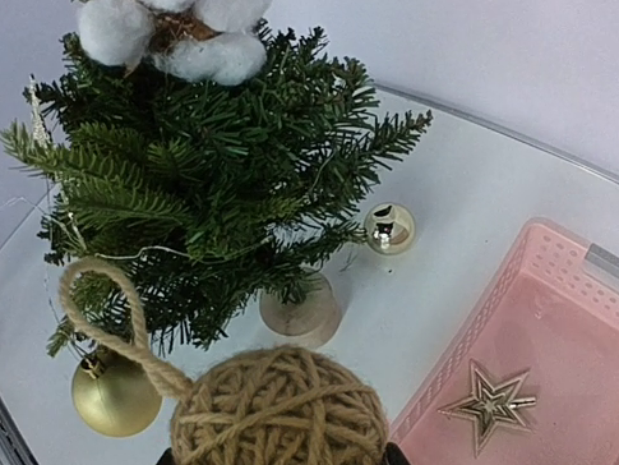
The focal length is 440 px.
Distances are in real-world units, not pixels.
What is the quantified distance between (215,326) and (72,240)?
0.084m

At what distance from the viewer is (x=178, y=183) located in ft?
0.638

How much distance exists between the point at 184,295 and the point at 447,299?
0.983ft

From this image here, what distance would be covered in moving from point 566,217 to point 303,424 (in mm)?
484

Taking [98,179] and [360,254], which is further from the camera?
[360,254]

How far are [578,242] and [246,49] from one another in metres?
0.334

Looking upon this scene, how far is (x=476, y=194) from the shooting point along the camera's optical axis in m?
0.497

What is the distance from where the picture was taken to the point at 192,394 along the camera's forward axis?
0.281ft

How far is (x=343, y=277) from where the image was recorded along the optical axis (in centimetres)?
48.0

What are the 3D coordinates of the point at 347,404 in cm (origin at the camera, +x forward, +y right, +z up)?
(8.3, 0.8, -3.4)

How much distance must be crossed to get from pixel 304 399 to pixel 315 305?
34.0 cm

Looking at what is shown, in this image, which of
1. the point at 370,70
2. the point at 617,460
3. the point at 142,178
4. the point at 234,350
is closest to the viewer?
the point at 142,178

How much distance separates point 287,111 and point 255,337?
1.077ft

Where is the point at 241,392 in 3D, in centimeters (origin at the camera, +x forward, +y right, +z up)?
(8.2, -1.3, -3.2)

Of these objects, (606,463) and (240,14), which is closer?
(240,14)

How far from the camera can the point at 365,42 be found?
0.600 m

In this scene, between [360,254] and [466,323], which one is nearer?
[466,323]

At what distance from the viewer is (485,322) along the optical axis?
1.334 feet

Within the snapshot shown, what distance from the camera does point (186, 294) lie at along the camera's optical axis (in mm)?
230

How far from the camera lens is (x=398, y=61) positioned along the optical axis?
59.2 cm

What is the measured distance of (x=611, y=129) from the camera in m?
0.438

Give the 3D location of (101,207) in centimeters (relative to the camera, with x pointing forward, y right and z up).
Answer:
(15.4, -7.9, 1.0)

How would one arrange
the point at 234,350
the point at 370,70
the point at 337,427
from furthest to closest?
the point at 370,70
the point at 234,350
the point at 337,427
